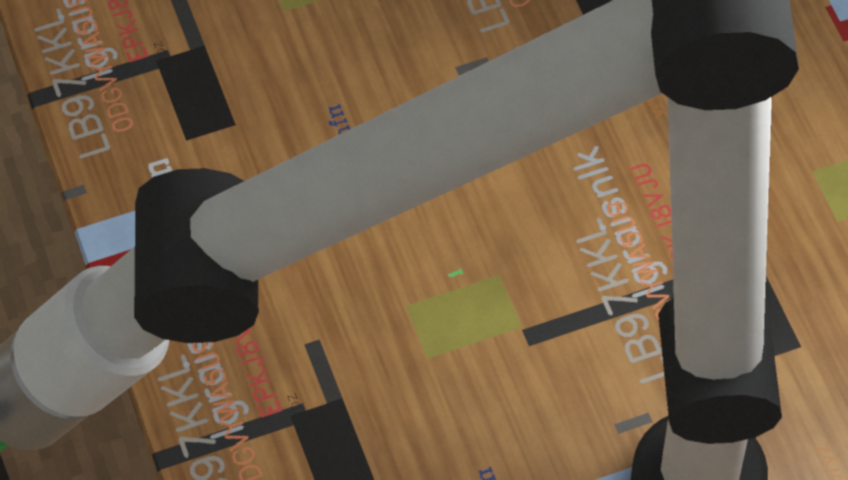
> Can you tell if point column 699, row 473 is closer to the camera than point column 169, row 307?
no
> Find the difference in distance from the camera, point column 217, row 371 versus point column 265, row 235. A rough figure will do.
0.4 metres
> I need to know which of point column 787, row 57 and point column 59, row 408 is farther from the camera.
point column 59, row 408
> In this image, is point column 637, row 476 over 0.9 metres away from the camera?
yes
